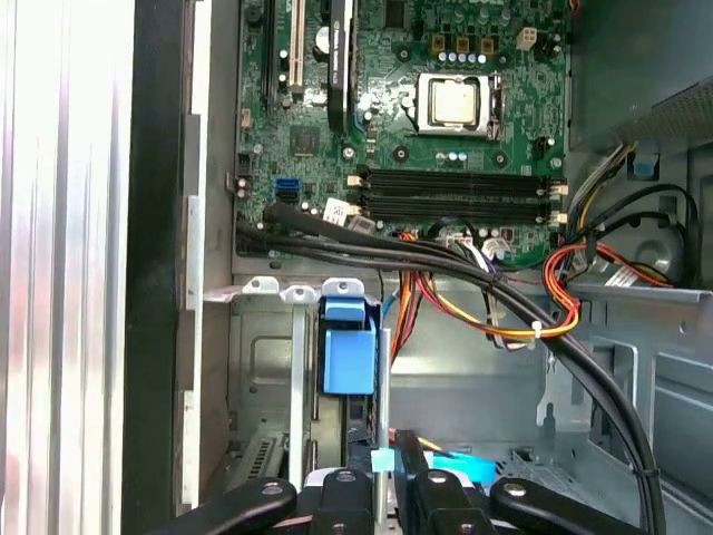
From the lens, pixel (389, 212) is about 32.3 centimetres away.
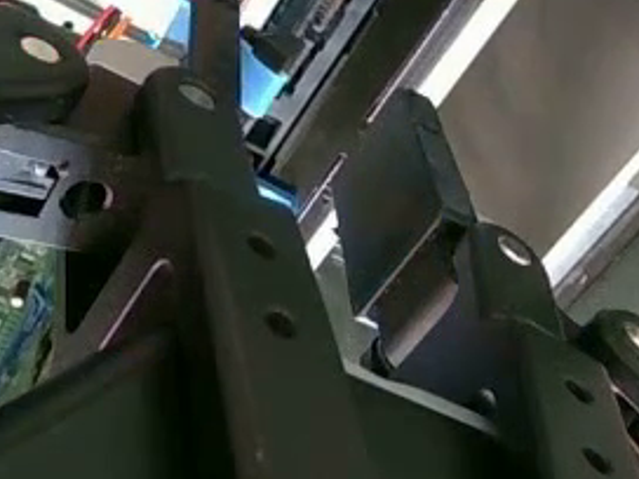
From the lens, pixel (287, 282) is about 8.9 centimetres away.
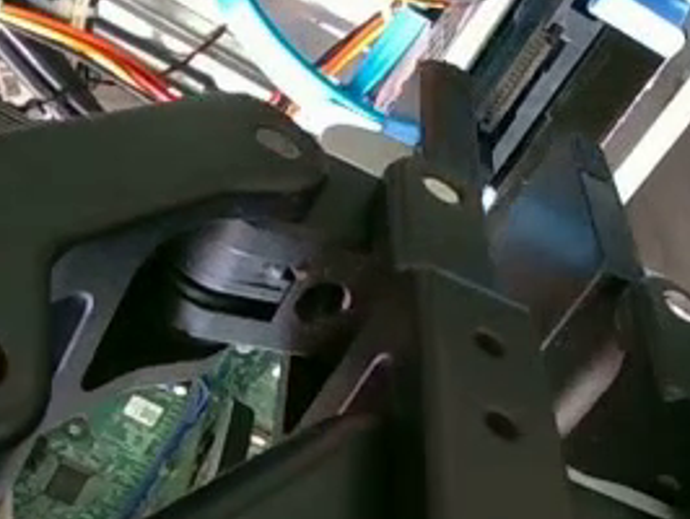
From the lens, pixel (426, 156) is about 12.4 centimetres away.
